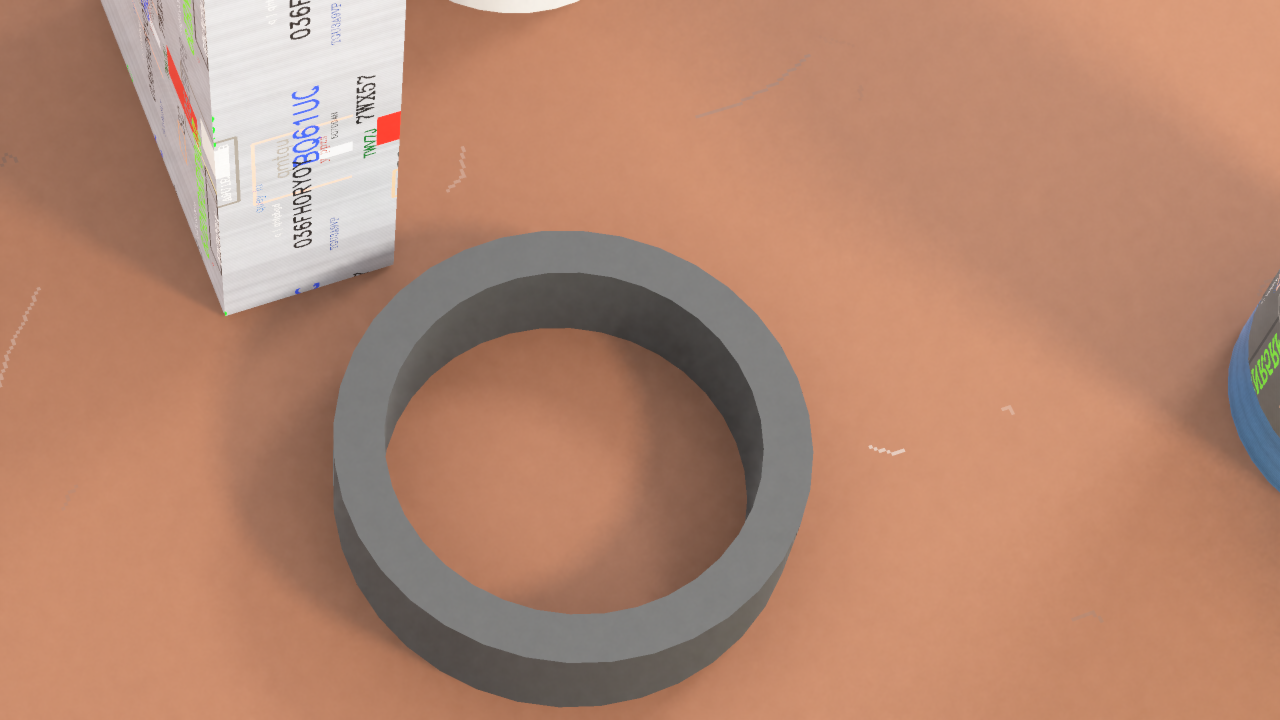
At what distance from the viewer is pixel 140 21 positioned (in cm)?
55.0

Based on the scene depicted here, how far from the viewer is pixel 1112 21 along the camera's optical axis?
0.628 m

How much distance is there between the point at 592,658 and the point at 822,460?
7.9 centimetres

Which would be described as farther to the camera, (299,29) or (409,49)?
(409,49)

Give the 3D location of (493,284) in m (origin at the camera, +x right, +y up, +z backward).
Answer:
(-0.030, 0.015, -0.550)

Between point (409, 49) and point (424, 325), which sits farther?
point (409, 49)

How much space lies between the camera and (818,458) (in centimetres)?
56.7

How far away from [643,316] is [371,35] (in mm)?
98

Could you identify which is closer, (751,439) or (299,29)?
(299,29)

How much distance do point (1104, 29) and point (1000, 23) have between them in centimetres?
2.5

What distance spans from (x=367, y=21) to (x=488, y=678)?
5.16 inches

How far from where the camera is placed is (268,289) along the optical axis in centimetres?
56.4

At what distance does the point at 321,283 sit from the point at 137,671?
0.094 m

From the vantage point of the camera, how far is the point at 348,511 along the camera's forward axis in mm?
523

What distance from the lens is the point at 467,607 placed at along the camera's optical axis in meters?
0.517

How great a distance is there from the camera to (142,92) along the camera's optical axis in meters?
0.581

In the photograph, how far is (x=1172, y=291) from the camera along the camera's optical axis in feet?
1.953

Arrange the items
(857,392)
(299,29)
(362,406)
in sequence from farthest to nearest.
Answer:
(857,392), (362,406), (299,29)

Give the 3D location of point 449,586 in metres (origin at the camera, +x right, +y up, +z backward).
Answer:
(-0.037, -0.044, -0.518)

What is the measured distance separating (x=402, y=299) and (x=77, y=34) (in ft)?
0.359

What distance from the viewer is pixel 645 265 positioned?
55.6cm

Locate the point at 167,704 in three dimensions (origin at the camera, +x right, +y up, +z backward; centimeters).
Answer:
(-9.3, -6.8, -52.6)

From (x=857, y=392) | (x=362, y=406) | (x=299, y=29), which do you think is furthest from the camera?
(x=857, y=392)
